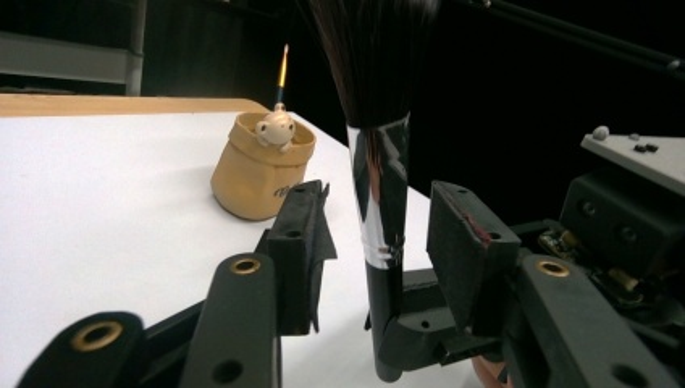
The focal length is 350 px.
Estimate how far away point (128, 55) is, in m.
1.559
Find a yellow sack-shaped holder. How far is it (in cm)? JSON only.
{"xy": [260, 168], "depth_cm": 29.1}
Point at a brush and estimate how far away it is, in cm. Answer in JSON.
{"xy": [372, 31], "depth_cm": 6.8}
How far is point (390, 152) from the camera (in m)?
0.085
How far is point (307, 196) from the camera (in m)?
0.096
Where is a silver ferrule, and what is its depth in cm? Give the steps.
Position in the image: (378, 149)
Edge pixels: (356, 191), (406, 191)
Apparent size = 406 − 356 = 50 px
Actual size ≈ 1.3 cm
Distance = focal length × actual size / apparent size = 350 × 1.3 / 50 = 9.1 cm
